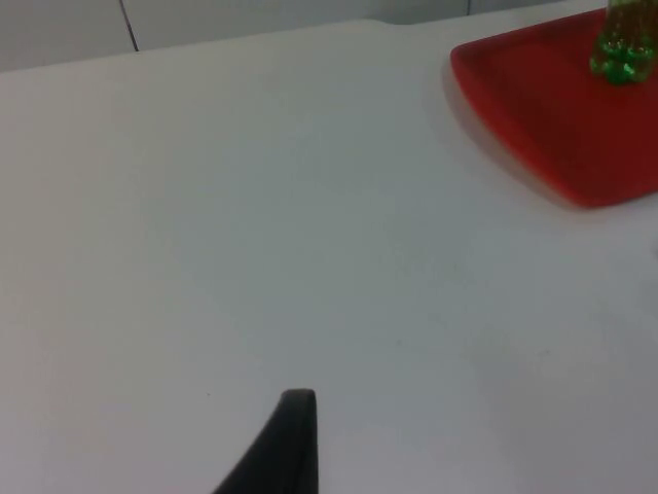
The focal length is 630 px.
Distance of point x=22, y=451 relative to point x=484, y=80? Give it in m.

0.525 meters.

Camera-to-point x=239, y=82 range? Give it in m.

0.674 meters.

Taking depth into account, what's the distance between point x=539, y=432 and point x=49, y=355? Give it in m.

0.343 meters.

